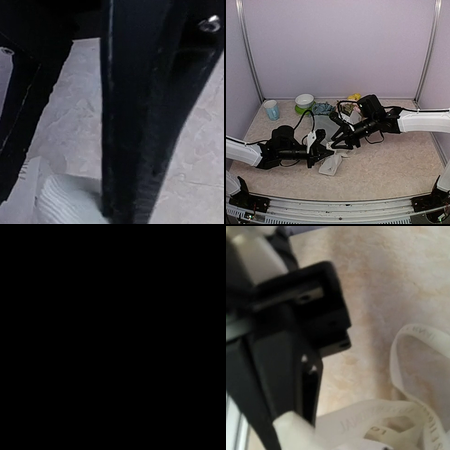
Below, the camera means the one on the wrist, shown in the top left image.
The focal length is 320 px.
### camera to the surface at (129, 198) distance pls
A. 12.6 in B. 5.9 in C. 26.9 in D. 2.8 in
D

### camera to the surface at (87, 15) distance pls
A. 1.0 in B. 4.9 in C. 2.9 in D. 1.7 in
B

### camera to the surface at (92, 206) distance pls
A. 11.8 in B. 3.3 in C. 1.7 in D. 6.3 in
B

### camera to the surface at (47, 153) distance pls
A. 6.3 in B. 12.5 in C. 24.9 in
B

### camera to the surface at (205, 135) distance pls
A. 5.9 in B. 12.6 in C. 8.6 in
B

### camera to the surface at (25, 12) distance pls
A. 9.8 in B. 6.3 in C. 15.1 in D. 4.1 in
D

